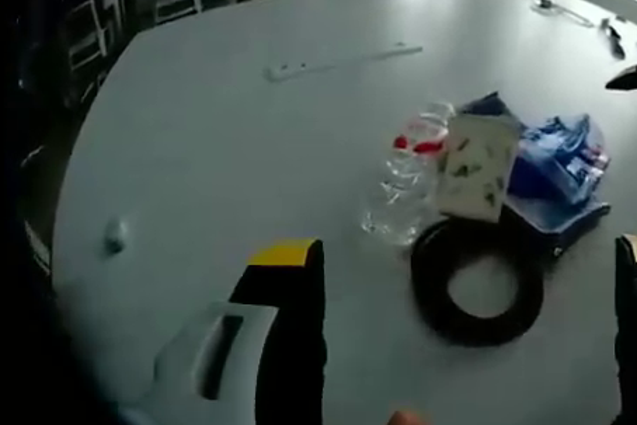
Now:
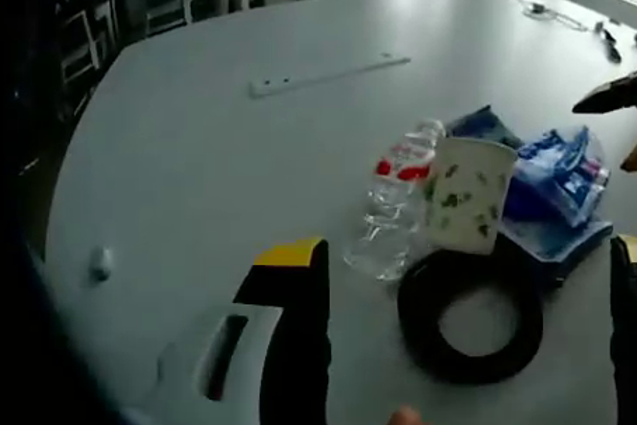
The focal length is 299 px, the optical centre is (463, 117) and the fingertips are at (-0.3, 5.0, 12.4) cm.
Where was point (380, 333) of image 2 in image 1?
[395, 294]
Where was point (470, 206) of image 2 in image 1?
[479, 176]
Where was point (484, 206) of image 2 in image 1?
[492, 177]
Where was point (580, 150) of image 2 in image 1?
[581, 135]
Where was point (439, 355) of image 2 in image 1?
[448, 316]
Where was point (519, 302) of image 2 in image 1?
[520, 271]
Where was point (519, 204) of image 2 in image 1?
[523, 181]
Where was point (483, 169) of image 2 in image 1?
[492, 143]
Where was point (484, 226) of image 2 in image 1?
[492, 195]
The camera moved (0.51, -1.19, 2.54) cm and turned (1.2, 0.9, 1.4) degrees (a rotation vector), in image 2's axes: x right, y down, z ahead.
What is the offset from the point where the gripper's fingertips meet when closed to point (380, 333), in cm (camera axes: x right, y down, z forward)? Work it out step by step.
Same point in image 1: (395, 294)
Lens distortion: too large to triangulate
Depth by eye ≈ 16.4 cm
Right of the camera ≈ -5.8 cm
Down from the camera ≈ 15.2 cm
From the fingertips = (right, down, depth) - fingertips = (-5.8, 15.2, 16.4) - (-0.3, 5.0, 12.4) = (-5.5, 10.2, 4.0) cm
Between the fingers? no
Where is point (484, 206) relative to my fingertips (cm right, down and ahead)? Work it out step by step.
Same point in image 1: (492, 177)
Lens distortion: too large to triangulate
Depth by eye ≈ 20.4 cm
Right of the camera ≈ 1.5 cm
Down from the camera ≈ 6.3 cm
From the fingertips = (right, down, depth) - fingertips = (1.5, 6.3, 20.4) - (-0.3, 5.0, 12.4) = (1.8, 1.3, 8.0) cm
Between the fingers? no
